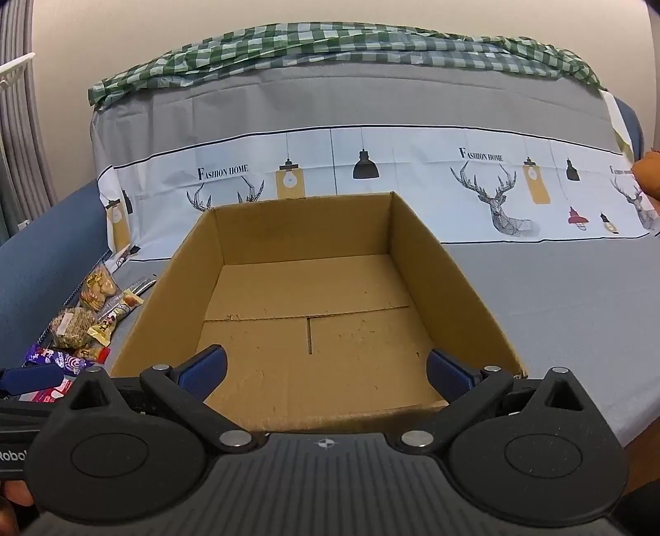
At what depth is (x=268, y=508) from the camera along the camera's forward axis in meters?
0.038

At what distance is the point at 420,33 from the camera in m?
0.594

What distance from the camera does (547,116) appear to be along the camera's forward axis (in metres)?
0.631

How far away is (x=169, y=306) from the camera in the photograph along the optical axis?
0.849 feet

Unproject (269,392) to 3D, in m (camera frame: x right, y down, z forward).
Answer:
(-0.057, 0.117, 0.288)

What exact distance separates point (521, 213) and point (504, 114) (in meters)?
0.281

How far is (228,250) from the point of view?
470 mm

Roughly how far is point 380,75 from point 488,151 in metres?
0.320

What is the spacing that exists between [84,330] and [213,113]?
1.750 ft

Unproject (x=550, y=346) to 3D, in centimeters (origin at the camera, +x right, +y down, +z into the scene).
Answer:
(29.3, 9.3, 31.7)

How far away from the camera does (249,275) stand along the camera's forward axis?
0.459 meters

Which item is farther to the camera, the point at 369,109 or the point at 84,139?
the point at 84,139

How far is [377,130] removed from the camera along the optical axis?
2.093ft

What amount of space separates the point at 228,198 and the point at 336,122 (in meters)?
0.300

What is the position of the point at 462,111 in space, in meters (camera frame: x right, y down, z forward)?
(0.335, -0.406, 0.631)

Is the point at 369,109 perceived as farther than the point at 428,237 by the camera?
Yes

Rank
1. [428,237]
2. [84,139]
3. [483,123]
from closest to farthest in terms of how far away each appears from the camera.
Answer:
[428,237], [483,123], [84,139]

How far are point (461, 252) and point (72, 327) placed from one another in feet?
2.208

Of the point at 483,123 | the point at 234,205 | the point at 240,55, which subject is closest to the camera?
the point at 234,205

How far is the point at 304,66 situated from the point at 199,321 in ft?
1.940

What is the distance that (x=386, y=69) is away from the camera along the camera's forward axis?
0.602m

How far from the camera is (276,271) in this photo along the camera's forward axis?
0.463 meters

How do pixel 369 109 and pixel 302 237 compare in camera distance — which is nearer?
pixel 302 237
